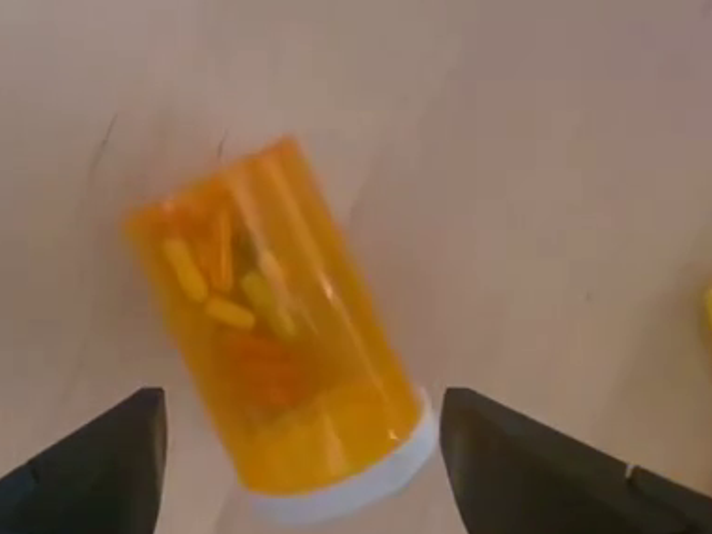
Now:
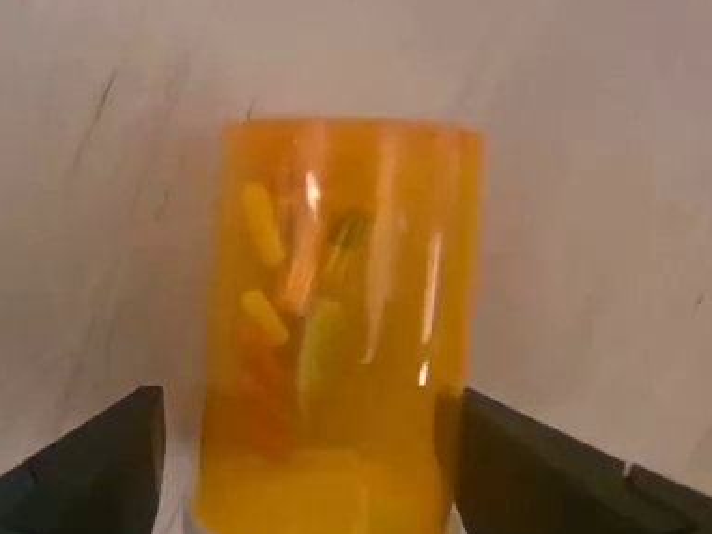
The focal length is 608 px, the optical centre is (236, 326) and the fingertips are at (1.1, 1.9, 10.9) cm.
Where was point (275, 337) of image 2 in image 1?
[245, 322]
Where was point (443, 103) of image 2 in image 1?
[376, 132]
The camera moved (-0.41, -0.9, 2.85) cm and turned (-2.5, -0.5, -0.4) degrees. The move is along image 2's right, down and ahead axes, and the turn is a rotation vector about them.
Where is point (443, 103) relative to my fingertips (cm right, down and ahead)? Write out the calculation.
Same point in image 1: (376, 132)
Lens distortion: small
With the camera's turn undone = (376, 132) rotated by (2.5, 0.5, 0.4) degrees = (385, 103)
Parallax in x = 385 - 443 = -58 px
Pixels from centre = 385 - 236 = 149 px
Depth = (focal length * move right - pixels from centre * move ahead) / parallax = (608 * (-0.41) - 149 * 2.85) / (-58) = (-249.28 - 424.65) / (-58) = -673.93 / (-58) = 11.6 cm
Right of the camera = (x - centre x) * depth / focal length = (443 - 236) * 11.6 / 608 = 3.9 cm
Down from the camera = (y - centre y) * depth / focal length = (103 - 326) * 11.6 / 608 = -4.3 cm
Offset = (right, down, depth) - fingertips = (3.9, -4.3, 11.6) - (1.1, 1.9, 10.9) = (2.8, -6.2, 0.7) cm
Between the fingers? no
